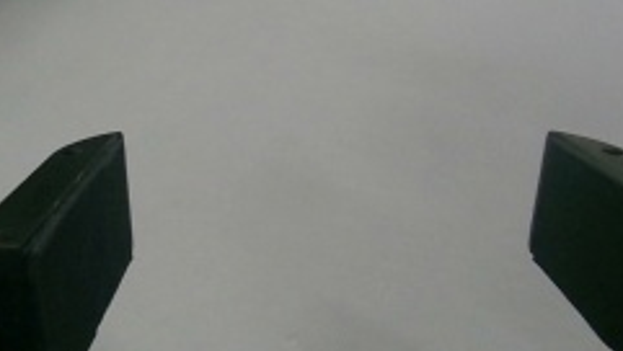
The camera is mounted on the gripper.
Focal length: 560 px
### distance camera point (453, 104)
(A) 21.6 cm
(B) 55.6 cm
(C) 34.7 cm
(A)

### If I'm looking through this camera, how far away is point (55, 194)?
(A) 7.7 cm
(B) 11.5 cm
(A)

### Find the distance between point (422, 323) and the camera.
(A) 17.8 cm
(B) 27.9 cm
(A)

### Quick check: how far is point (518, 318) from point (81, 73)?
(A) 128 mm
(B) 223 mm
(B)

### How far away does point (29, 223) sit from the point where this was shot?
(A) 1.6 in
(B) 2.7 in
(B)

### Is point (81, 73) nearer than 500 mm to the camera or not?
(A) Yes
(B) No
(A)

